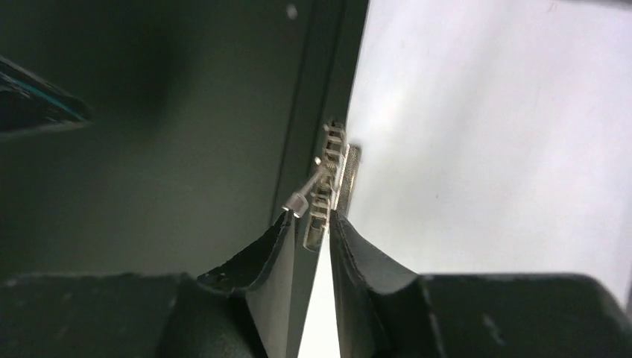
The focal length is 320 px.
What's the z-distance of point (303, 154) from the camera?
A: 235 mm
B: 112 mm
A: 235 mm

What's the z-distance of point (111, 293) from the camera?
A: 16 mm
B: 33 mm
C: 69 mm
D: 7 mm
B: 33 mm

What's the z-distance of point (284, 155) from the camera?
A: 679 mm
B: 237 mm
C: 401 mm
B: 237 mm

